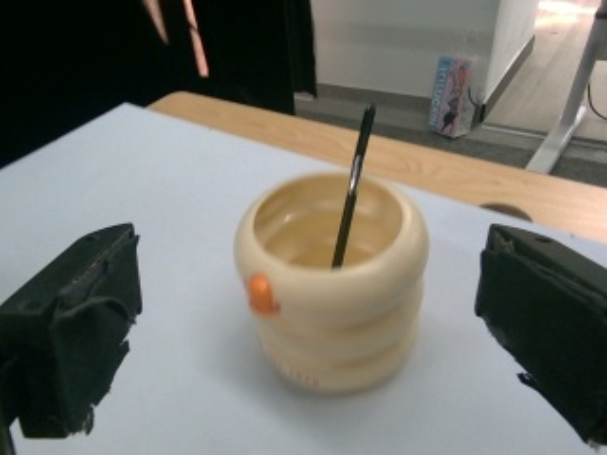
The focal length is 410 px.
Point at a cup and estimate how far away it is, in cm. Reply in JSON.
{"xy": [334, 315], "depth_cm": 19.1}
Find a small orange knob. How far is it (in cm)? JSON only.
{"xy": [262, 300], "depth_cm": 19.6}
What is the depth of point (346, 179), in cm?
24.2
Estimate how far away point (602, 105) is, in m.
1.519
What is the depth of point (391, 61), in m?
1.648
